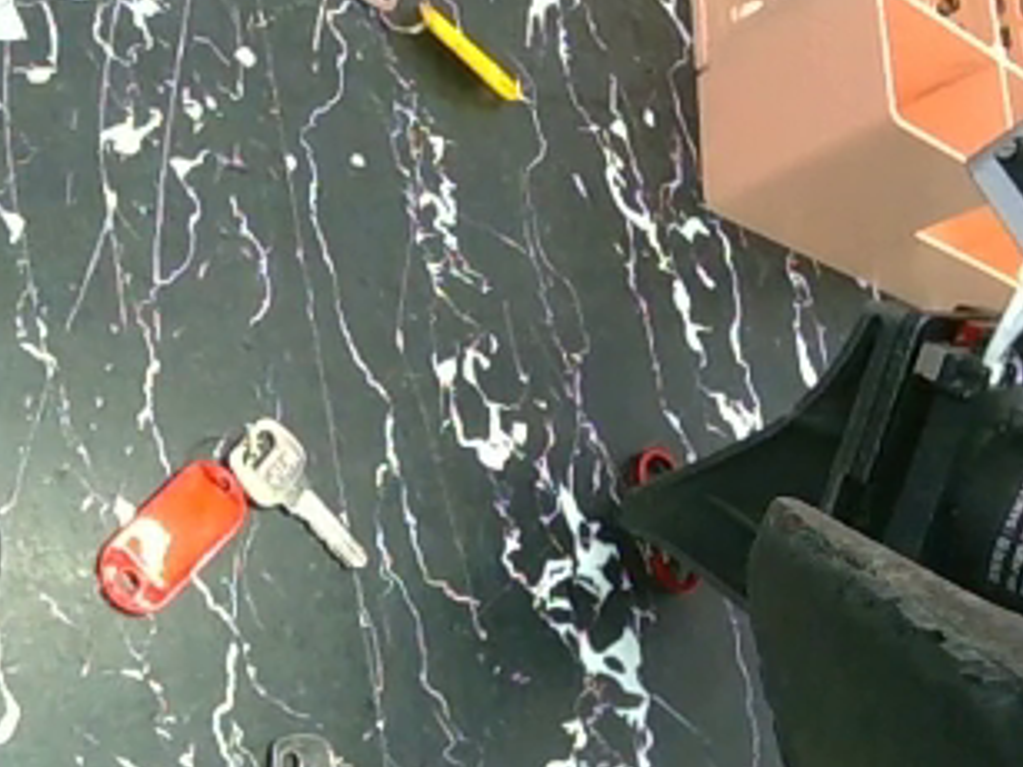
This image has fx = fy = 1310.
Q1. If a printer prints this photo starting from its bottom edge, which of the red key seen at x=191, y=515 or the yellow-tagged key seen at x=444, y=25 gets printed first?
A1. The red key.

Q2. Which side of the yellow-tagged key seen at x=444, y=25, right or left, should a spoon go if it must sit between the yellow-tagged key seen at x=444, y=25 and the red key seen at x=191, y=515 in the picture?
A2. Left.

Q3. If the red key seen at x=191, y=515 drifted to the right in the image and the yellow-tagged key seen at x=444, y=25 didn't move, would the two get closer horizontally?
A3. Yes.

